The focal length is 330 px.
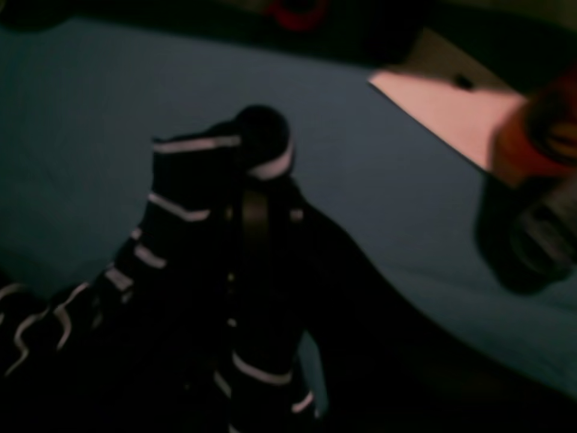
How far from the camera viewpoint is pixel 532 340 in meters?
0.230

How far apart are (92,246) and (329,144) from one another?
0.618 feet

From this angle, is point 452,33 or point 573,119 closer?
point 573,119

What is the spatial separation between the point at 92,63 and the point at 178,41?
0.239 feet

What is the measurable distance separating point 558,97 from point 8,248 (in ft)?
1.207

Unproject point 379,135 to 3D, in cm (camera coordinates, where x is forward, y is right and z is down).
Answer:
(26.1, 7.1, -6.3)

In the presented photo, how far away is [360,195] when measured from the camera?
0.247 m

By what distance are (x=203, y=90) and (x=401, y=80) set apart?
161 mm

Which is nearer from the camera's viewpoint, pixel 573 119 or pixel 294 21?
pixel 573 119

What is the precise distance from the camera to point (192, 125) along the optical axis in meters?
0.252

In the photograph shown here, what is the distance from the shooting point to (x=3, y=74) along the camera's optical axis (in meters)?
0.253

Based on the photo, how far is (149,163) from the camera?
0.241m

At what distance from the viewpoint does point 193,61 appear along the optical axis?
26.7cm

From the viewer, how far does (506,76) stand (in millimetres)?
283

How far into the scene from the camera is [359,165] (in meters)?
0.253

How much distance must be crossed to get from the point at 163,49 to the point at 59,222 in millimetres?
161

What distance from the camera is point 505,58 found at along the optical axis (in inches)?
11.34

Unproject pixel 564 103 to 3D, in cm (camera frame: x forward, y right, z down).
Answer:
(20.0, 16.1, -6.6)

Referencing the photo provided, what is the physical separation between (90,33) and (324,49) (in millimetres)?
198

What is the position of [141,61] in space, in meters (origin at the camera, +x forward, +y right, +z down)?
(0.264, -0.121, -0.128)
